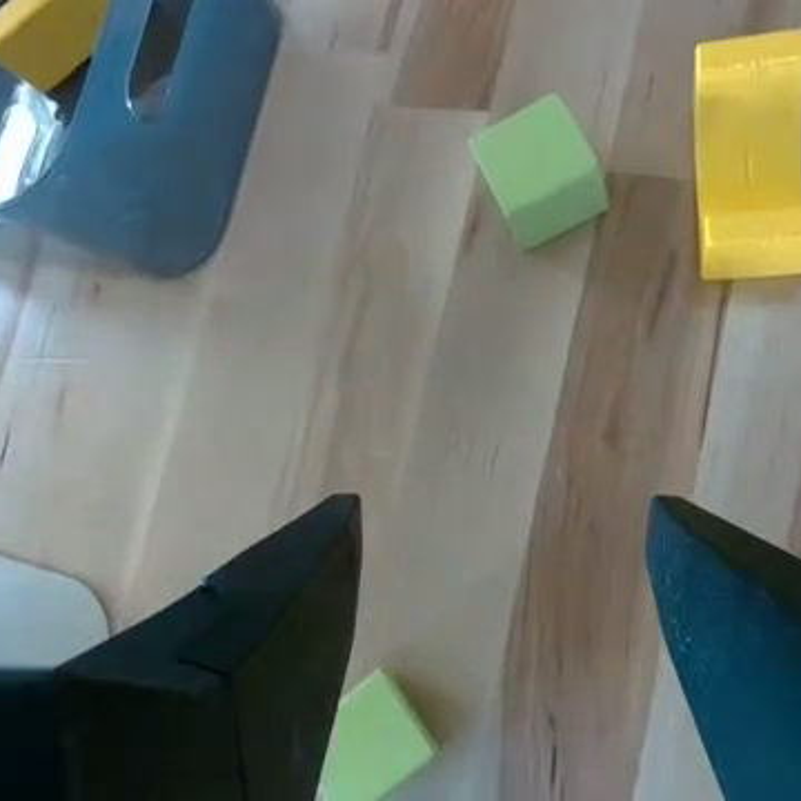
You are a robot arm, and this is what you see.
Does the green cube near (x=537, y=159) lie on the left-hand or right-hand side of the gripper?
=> right
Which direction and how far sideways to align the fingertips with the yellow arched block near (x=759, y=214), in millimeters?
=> right by 71 mm
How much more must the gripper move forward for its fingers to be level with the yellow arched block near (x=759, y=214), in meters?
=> 0.099 m
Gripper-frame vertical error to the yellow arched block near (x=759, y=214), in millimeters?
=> up by 38 mm
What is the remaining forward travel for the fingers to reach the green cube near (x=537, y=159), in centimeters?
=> 12.6 cm
